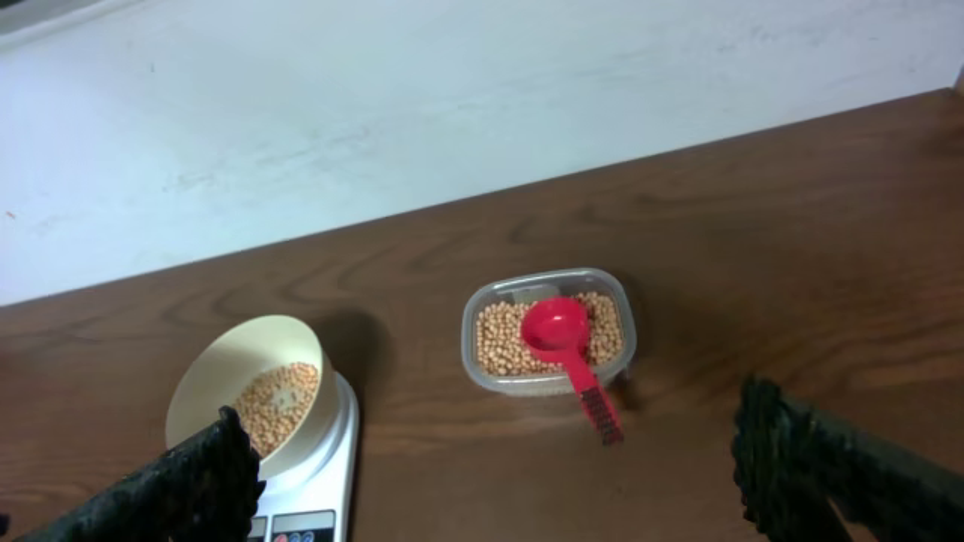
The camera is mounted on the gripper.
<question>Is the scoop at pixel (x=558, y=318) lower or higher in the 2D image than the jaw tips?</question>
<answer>higher</answer>
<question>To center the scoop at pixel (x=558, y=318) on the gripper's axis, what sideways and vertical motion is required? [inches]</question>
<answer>3.0 in right, 6.8 in down</answer>
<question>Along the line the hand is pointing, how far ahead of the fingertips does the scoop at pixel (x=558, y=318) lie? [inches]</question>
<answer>13.7 in</answer>
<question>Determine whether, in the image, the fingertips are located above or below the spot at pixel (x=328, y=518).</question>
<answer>above</answer>
